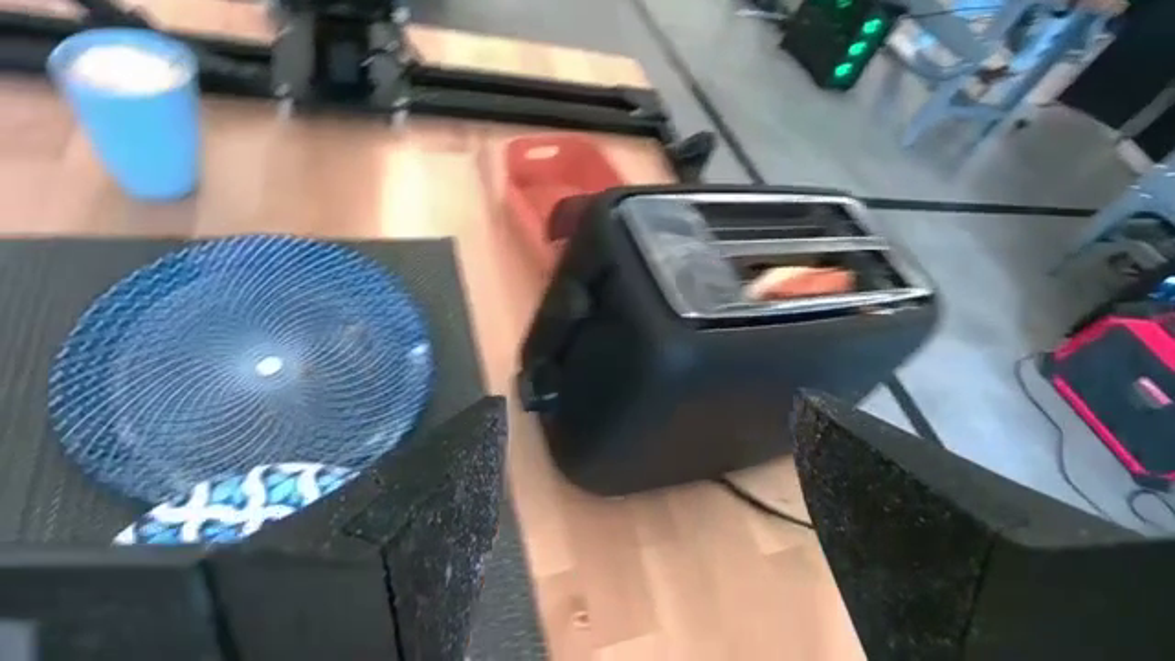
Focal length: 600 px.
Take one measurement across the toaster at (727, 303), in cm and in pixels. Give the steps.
True size ≈ 19.7 cm
Edges: (727, 186), (727, 470)
Size in the image = 470 - 186 = 284 px
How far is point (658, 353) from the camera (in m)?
0.303
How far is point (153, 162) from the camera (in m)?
0.438
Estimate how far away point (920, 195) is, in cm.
270.4
